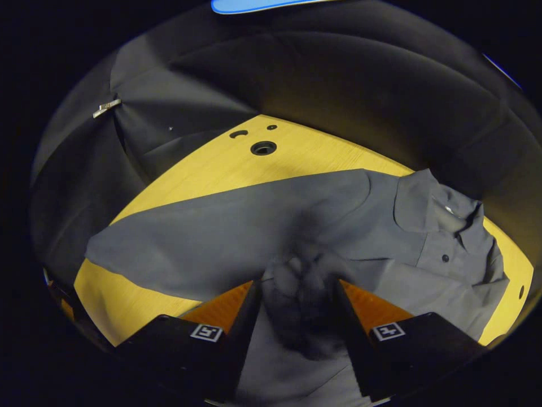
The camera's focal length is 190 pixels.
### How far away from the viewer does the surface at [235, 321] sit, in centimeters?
8.0

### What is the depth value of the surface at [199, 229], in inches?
9.9

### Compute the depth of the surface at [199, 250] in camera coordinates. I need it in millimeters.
231

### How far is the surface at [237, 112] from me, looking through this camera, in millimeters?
474

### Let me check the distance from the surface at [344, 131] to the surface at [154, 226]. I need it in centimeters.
42.7

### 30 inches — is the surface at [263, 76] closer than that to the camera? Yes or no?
yes

